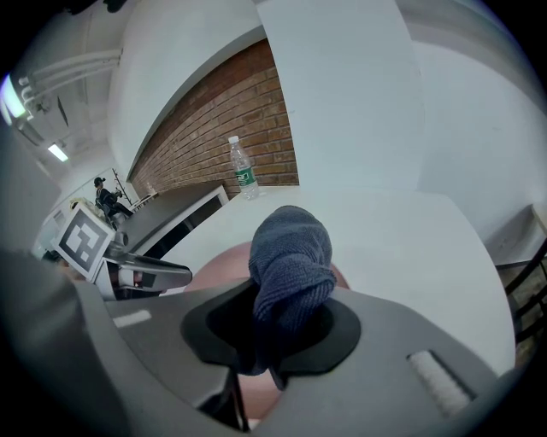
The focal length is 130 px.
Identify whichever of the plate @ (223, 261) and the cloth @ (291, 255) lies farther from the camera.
The plate.
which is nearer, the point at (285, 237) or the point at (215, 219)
The point at (285, 237).
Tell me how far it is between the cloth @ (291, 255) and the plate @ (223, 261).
~19.4 centimetres.
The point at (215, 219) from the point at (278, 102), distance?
~57.7 centimetres.
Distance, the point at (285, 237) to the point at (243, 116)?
~75.2 centimetres.
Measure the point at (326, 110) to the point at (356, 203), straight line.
~28.3 centimetres.
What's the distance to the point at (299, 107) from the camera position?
~32.8 centimetres.
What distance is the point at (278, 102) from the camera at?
~48.6 centimetres.
